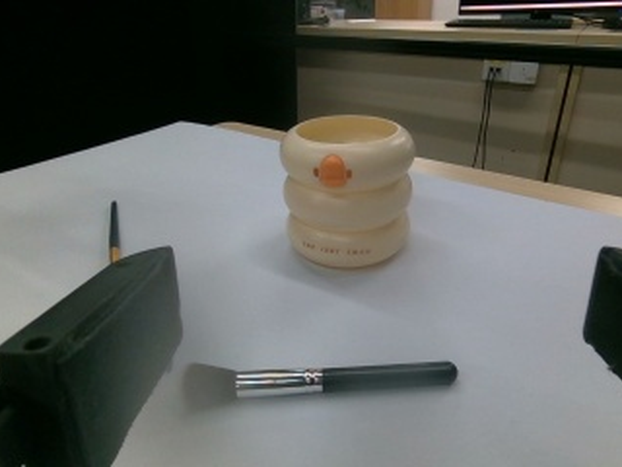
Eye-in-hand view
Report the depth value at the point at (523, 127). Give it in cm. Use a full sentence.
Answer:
Looking through the camera, the point at (523, 127) is about 139.2 cm away.
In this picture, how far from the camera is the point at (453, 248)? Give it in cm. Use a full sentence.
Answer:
The z-distance from the camera to the point at (453, 248) is 34.7 cm.
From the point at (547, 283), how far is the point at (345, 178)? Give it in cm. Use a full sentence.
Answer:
The vector from the point at (547, 283) to the point at (345, 178) has a length of 16.9 cm.
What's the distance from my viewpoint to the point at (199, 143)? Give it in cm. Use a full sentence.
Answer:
Along the camera's viewing axis, the point at (199, 143) is 63.6 cm out.
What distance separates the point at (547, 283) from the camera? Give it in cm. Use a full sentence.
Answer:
From the viewpoint of this photo, the point at (547, 283) is 29.8 cm away.
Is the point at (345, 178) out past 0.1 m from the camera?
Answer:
Yep.
